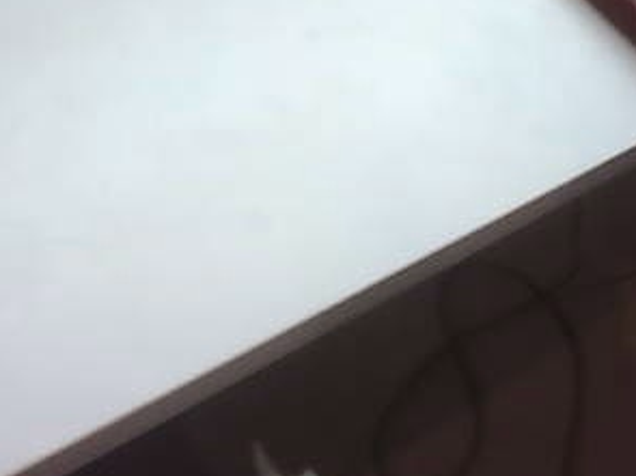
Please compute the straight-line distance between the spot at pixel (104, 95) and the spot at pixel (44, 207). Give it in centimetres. about 6.1 centimetres
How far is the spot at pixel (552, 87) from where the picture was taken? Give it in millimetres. about 471 millimetres
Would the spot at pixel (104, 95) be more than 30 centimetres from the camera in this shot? yep
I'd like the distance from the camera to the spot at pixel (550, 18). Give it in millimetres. about 498 millimetres
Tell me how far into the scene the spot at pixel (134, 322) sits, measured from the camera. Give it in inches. about 14.8 inches
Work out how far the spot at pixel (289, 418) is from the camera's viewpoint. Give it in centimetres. about 117.4 centimetres
